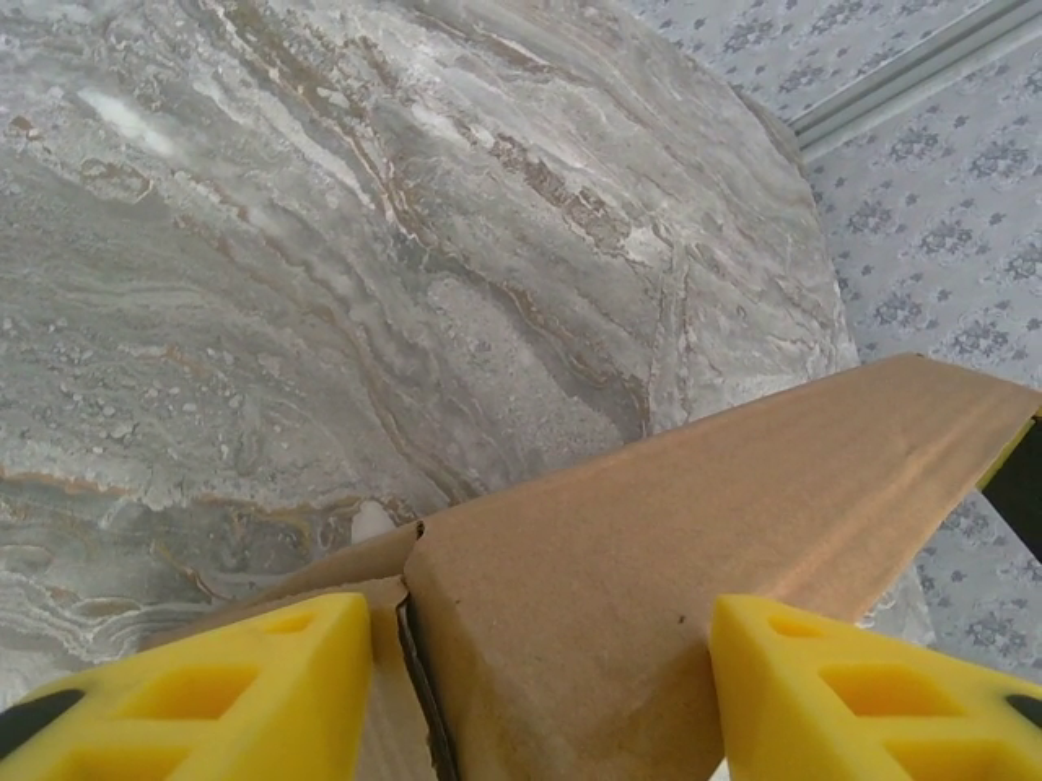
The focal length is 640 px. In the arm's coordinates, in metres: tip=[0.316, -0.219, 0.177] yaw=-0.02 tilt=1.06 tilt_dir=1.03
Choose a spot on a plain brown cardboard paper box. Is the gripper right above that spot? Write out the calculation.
Plain brown cardboard paper box: at (562, 589)
Going straight down, the gripper lands at: (537, 631)
Offset right in the picture ≈ 0.004 m
Offset up in the picture ≈ 0.006 m
Picture right, in the arm's axes = (cos(yaw), sin(yaw)) = (cos(-0.02), sin(-0.02)) = (1.000, -0.020)
Picture up, in the arm's axes = (-sin(yaw), cos(yaw)) = (0.020, 1.000)
Move = offset right * picture right + offset up * picture up = 0.004 * (1.000, -0.020) + 0.006 * (0.020, 1.000) = (0.004, 0.006) m
New position = tip + move = (0.316, -0.219) + (0.004, 0.006) = (0.320, -0.213) m
Distance to move = sqrt(0.004^2 + 0.006^2) = 0.007 m
Lined up (within 0.02 m)? 0.007 < 0.02, so yes
